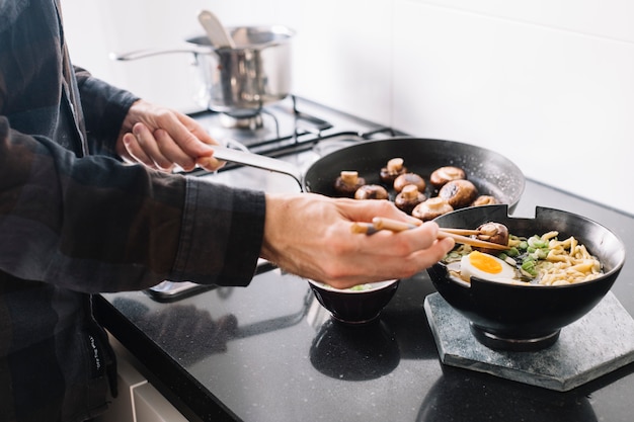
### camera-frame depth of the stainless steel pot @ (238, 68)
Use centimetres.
181 centimetres from the camera.

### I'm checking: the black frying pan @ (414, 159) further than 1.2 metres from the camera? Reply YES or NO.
YES

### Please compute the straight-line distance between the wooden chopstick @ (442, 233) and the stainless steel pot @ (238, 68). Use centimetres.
My estimate is 73 centimetres.

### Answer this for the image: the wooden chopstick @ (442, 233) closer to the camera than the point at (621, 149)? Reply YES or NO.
YES

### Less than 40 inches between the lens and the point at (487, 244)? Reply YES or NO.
NO

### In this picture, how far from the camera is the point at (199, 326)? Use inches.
Close to 53 inches.

